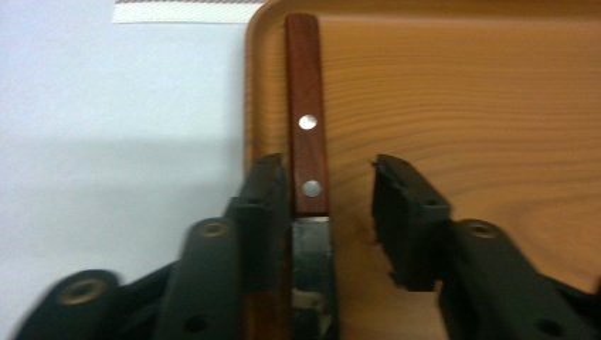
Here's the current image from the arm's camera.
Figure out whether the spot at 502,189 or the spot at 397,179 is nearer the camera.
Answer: The spot at 397,179.
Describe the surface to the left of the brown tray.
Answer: It is a plain, pale whitish-blue surface.
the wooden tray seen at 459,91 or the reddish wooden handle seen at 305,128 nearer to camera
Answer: The reddish wooden handle.
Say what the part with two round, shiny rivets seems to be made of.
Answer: It seems to be made of reddish-brown wood.
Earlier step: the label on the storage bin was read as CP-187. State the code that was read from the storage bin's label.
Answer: The storage bin's label was read as CP-187.
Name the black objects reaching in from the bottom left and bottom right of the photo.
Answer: Gripper fingers
